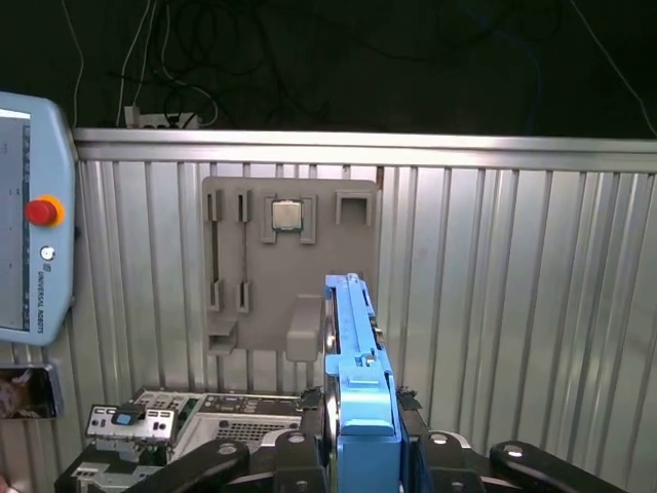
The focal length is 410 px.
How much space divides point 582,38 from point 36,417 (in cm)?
156.3

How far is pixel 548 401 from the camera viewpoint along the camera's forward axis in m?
0.53

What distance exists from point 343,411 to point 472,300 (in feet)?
1.36

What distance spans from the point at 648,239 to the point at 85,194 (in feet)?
2.25

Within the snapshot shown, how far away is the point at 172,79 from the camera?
49.99 inches

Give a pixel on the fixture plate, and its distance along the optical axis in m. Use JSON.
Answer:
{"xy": [288, 267], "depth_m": 0.497}

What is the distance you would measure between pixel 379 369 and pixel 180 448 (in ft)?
1.19

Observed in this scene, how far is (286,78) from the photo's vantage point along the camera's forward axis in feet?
4.09

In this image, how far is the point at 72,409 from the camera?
55.8 cm

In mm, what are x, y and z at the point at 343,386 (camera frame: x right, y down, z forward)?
(5, 47, 141)

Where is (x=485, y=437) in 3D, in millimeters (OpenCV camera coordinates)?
(212, 251, 545)

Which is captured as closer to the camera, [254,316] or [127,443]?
[127,443]

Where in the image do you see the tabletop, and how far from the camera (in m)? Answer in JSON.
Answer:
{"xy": [513, 309], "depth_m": 0.507}

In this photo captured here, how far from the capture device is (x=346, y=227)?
48.3 cm

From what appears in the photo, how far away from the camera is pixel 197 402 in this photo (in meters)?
0.51

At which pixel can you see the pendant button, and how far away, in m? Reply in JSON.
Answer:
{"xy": [41, 213], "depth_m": 0.442}

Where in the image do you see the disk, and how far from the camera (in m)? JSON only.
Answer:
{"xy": [349, 340], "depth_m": 0.175}

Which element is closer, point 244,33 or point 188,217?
point 188,217

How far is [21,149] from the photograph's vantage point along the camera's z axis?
0.45m

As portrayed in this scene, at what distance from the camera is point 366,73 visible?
4.042ft

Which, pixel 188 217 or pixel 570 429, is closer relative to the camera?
pixel 188 217
